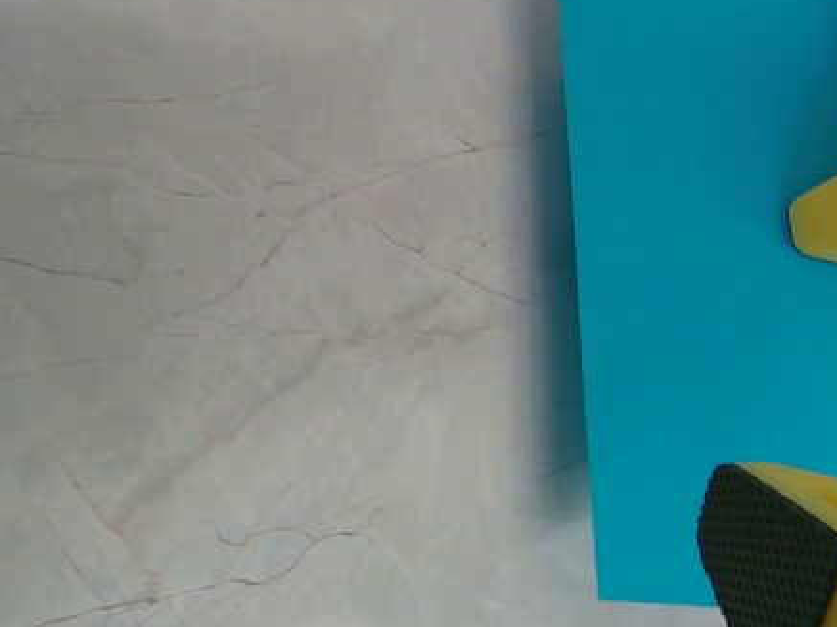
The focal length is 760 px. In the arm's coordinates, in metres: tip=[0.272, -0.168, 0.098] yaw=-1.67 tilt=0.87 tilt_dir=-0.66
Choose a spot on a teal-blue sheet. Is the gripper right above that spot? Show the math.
Teal-blue sheet: pixel (734, 349)
Going straight down, the gripper lands at: (123, 464)
Error right in the picture ≈ 0.149 m
Error up in the picture ≈ 0.027 m
Picture right, in the arm's axes = (cos(yaw), sin(yaw)) = (cos(-1.67), sin(-1.67)) = (-0.099, -0.995)
Picture up, in the arm's axes = (-sin(yaw), cos(yaw)) = (0.995, -0.099)
Move = error right × picture right + error up × picture up = 0.149 × (-0.099, -0.995) + 0.027 × (0.995, -0.099) = (0.012, -0.151) m
Goal = tip + move = (0.272, -0.168) + (0.012, -0.151) = (0.284, -0.319) m
Length of the move = √(0.012² + (-0.151)²) = 0.151 m
Lined up (within 0.02 m)? 0.151 ≥ 0.02, so no
